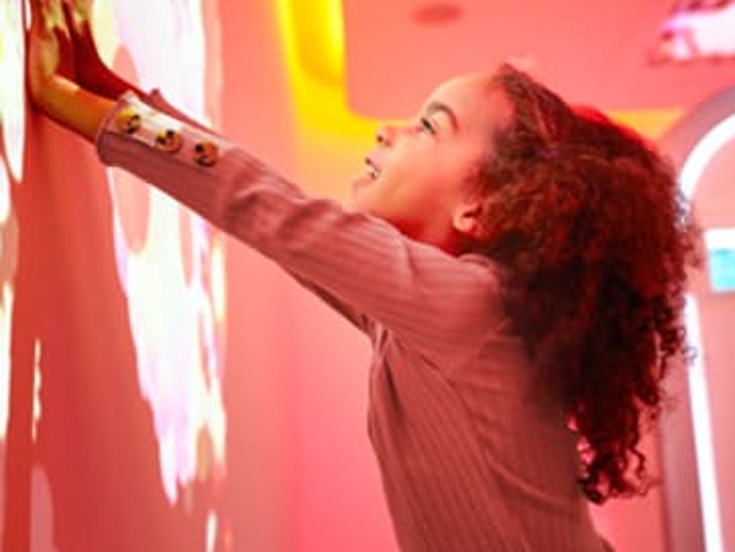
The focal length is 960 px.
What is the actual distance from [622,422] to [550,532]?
211mm

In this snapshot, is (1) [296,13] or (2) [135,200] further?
(1) [296,13]

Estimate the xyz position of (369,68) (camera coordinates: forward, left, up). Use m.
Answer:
(3.13, -0.01, 0.67)

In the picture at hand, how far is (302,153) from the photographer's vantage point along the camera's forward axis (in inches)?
154

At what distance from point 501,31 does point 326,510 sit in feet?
6.40

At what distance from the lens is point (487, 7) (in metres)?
2.69

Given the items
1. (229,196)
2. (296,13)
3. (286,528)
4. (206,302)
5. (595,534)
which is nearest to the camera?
(229,196)

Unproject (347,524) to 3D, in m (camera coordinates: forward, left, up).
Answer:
(3.74, 0.08, -0.97)

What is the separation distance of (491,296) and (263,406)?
1520 mm

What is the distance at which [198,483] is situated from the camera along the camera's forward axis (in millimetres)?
1421

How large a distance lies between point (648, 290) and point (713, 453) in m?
2.46

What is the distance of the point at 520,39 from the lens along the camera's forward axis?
2.91 meters

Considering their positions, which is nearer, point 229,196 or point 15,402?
point 15,402

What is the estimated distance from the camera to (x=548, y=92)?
4.32 feet

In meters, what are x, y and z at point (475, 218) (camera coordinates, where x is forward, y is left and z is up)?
(1.21, -0.14, 0.07)

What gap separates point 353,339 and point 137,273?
2.77 metres

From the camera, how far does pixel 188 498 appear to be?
1.33 m

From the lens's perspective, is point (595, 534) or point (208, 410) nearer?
point (595, 534)

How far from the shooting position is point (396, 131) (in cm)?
131

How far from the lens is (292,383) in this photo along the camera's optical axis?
3600mm

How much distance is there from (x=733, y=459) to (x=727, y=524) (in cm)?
23

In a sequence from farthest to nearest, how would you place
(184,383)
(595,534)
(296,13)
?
(296,13)
(184,383)
(595,534)

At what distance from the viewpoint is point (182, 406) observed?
1.33 metres
